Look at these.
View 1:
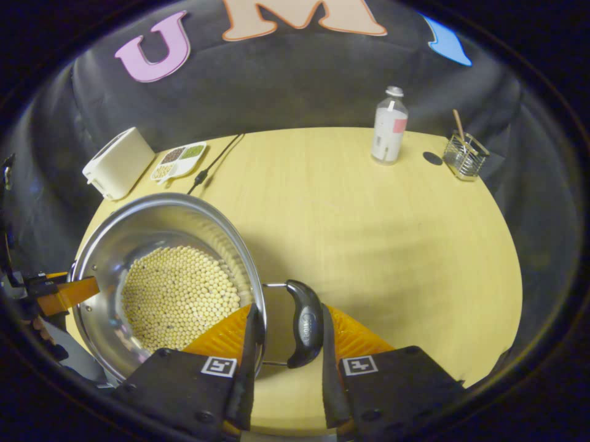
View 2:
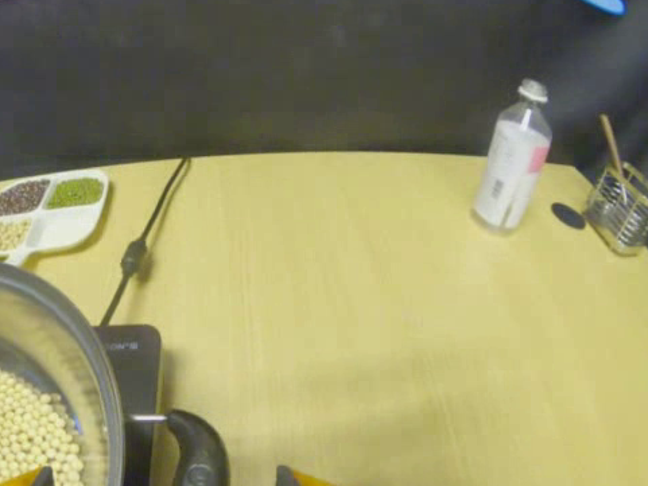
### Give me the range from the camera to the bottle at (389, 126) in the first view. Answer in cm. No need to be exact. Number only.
28

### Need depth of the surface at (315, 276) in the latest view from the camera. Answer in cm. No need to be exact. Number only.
40

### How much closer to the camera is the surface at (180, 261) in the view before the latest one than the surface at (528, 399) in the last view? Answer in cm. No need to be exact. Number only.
12

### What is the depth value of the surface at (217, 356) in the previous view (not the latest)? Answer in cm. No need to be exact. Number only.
7

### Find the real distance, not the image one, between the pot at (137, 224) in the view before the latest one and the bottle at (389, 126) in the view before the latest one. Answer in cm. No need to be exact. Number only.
42

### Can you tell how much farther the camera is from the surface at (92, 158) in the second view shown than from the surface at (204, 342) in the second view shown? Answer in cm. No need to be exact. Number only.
20

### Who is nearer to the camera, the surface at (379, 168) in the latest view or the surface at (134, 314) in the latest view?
surface at (134, 314) in the latest view

